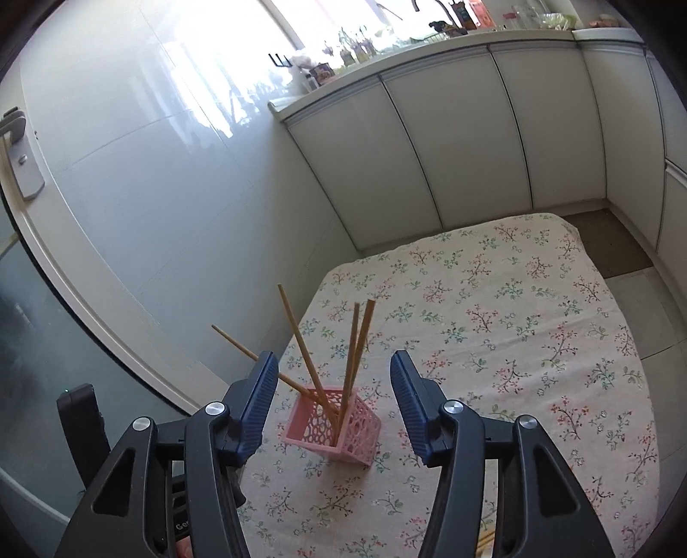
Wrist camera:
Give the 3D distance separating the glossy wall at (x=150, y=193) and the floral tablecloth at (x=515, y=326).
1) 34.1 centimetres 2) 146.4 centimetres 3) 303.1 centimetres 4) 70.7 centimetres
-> 4
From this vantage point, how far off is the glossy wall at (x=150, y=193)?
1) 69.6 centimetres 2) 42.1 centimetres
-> 2
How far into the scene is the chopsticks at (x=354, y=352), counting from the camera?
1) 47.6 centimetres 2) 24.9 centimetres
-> 2
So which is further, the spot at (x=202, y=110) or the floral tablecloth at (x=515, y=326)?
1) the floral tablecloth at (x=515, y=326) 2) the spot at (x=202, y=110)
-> 2
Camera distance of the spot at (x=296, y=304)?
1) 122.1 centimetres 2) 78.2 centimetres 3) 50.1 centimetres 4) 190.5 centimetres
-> 2
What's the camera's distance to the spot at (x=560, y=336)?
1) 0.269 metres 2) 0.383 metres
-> 1
